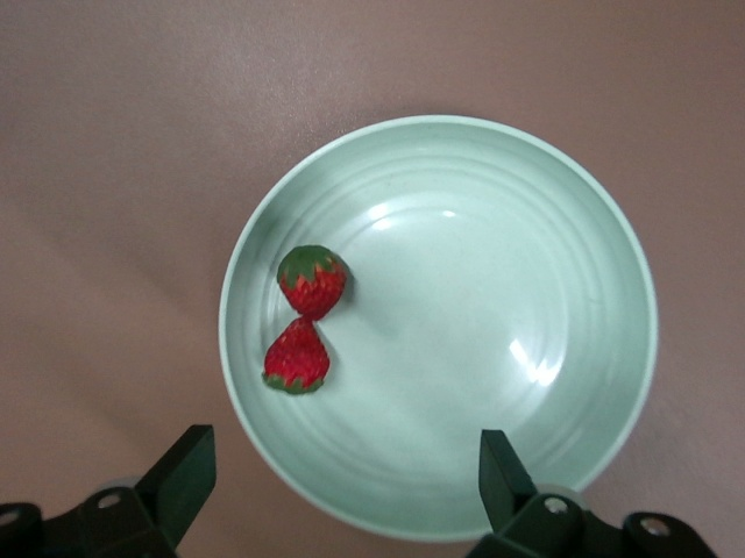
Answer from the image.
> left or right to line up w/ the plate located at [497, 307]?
right
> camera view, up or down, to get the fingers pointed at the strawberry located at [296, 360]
up
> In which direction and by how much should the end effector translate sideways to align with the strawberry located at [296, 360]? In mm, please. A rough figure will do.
left by 27
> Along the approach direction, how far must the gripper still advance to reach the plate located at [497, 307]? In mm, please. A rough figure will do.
64
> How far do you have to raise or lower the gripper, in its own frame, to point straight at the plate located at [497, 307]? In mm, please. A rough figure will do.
up by 45
